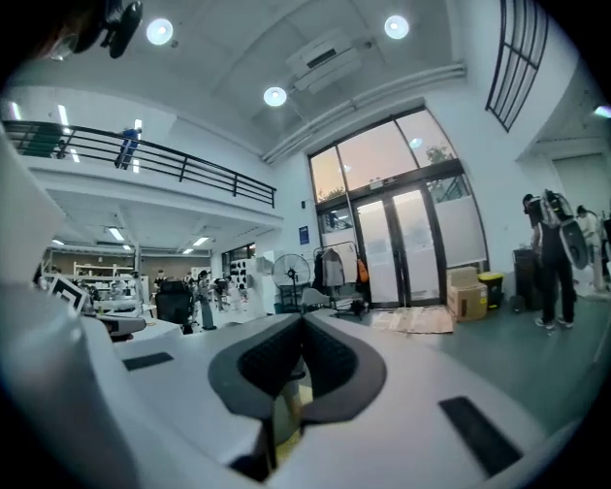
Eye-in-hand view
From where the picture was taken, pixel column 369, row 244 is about 310.1 centimeters away.
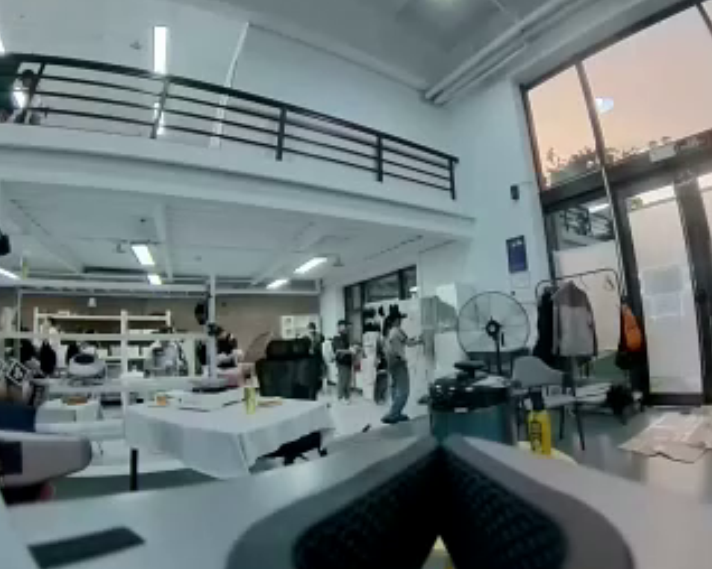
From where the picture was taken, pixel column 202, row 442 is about 148.6 centimeters away.
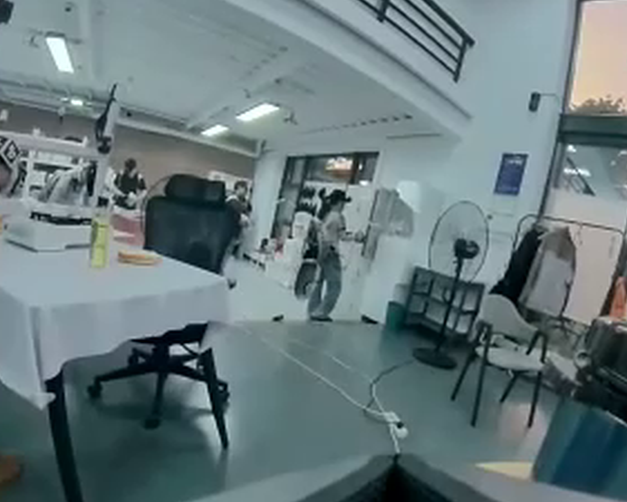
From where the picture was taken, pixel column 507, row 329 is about 196.9 centimeters away.
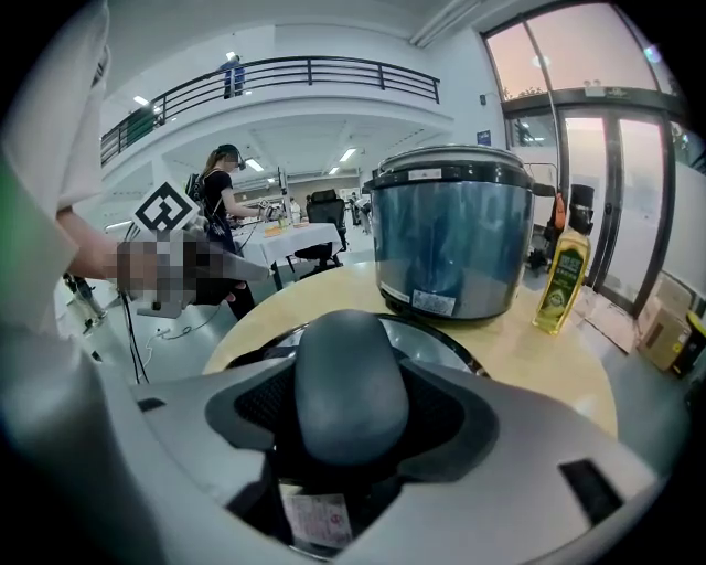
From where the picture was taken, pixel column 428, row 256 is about 17.0 centimeters away.
